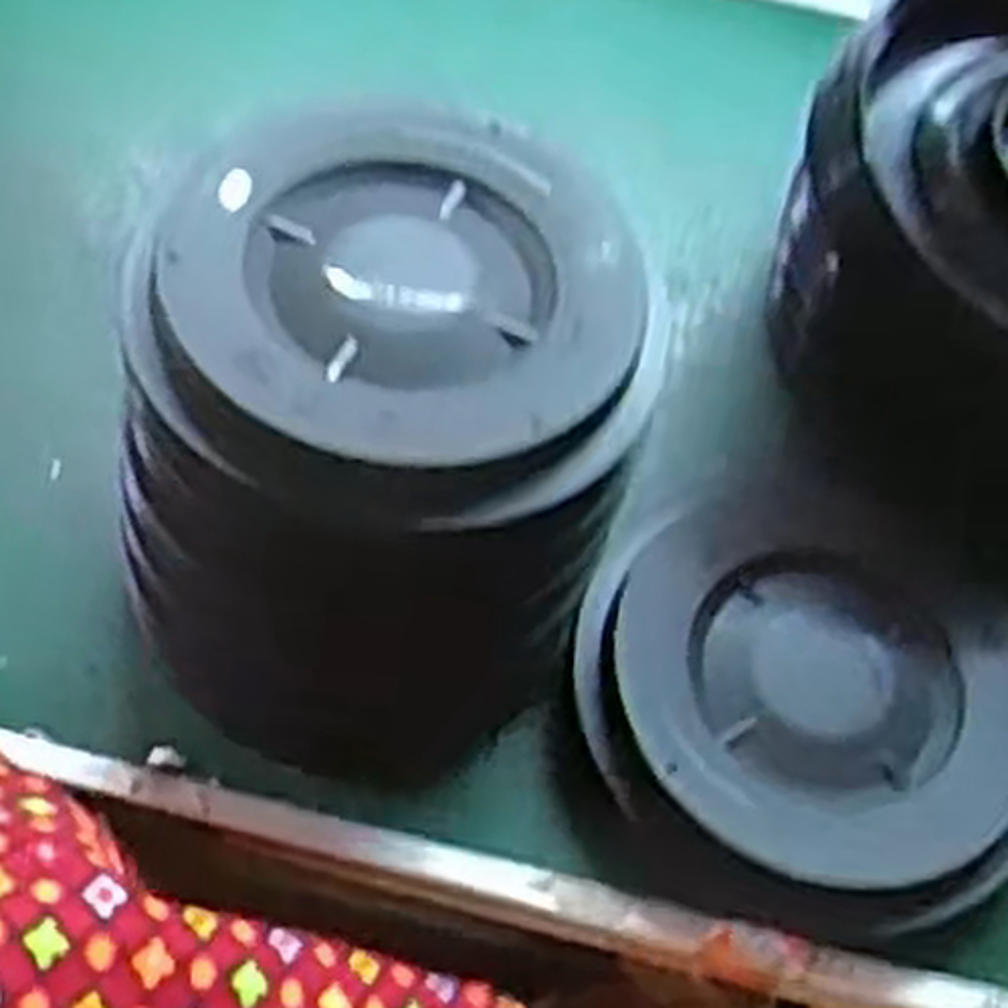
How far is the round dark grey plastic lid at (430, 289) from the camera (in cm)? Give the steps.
Edges: (142, 312), (654, 312)
Real span ≈ 11.4 cm
Apparent span = 654 - 142 = 512 px
Focal length ≈ 1590 px
Depth = focal length * real span / apparent span = 1590 * 11.4 / 512 = 35.4 cm
